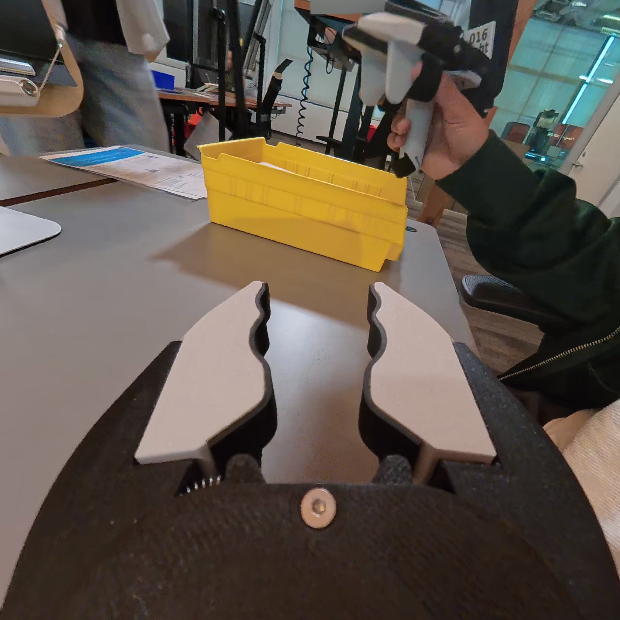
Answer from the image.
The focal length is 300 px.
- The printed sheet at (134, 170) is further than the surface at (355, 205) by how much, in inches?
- 8.1 inches
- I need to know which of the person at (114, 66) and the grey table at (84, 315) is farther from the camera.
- the person
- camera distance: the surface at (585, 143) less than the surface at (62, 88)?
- no
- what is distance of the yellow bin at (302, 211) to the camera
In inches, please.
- 15.6 inches
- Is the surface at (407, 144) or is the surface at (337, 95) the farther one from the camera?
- the surface at (337, 95)
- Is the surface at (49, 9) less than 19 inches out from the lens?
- yes
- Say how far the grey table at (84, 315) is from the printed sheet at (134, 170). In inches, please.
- 17.4 inches
